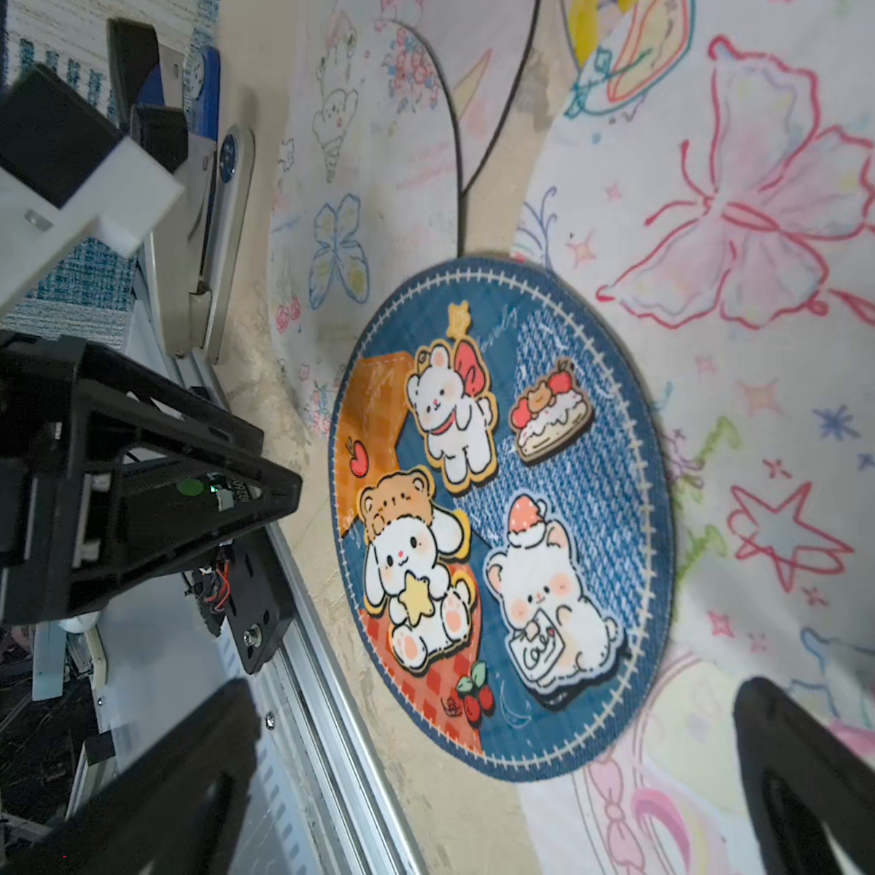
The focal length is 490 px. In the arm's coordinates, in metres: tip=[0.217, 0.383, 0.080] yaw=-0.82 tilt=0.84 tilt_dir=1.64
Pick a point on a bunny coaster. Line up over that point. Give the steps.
Bunny coaster: pixel (502, 526)
Going straight down, the gripper lands at: (647, 624)
Offset right in the image ≈ -0.057 m
Offset up in the image ≈ 0.021 m
Image right, in the arm's axes = (cos(yaw), sin(yaw)) = (cos(-0.82), sin(-0.82)) = (0.682, -0.731)
Image up, in the arm's axes = (-sin(yaw), cos(yaw)) = (0.731, 0.682)
Move = offset right · image right + offset up · image up = -0.057 · (0.682, -0.731) + 0.021 · (0.731, 0.682) = (-0.024, 0.056) m
Goal = tip + move = (0.217, 0.383) + (-0.024, 0.056) = (0.193, 0.439) m
Distance to move = √((-0.024)² + 0.056²) = 0.061 m
Lined up already (within 0.02 m)? 0.061 ≥ 0.02, so no
